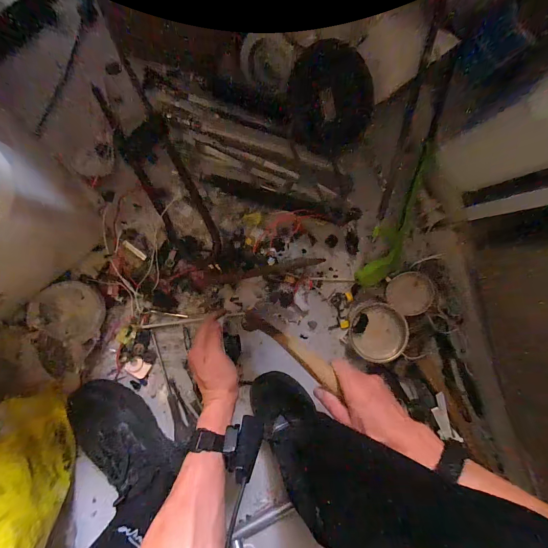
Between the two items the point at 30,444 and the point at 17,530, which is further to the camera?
the point at 30,444

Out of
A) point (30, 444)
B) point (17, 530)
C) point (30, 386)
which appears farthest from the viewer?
point (30, 386)

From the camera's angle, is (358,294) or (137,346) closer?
(137,346)

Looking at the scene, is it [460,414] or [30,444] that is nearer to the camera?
[30,444]

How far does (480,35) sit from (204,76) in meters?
0.420

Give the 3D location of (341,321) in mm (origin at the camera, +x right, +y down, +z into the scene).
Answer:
(132, 92, 569)

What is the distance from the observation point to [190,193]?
0.489 m

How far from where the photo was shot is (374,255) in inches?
22.24

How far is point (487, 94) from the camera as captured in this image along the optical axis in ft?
1.467

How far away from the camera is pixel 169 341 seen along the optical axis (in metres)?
0.513

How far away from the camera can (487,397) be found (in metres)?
0.553

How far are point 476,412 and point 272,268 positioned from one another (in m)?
0.485

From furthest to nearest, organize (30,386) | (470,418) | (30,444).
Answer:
(470,418)
(30,386)
(30,444)

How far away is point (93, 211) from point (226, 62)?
1.077 feet

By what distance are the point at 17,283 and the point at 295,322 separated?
43.7 cm

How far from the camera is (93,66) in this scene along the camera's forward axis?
505 mm

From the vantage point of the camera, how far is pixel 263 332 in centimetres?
53.6

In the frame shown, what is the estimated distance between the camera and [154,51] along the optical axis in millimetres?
456

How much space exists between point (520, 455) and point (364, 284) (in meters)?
0.398

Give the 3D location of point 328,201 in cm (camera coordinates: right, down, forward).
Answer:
(10.2, -13.5, 54.3)

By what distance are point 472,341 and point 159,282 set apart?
0.595 metres

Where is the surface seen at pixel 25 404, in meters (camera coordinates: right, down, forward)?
(-0.360, 0.188, 0.424)

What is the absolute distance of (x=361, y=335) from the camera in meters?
0.565
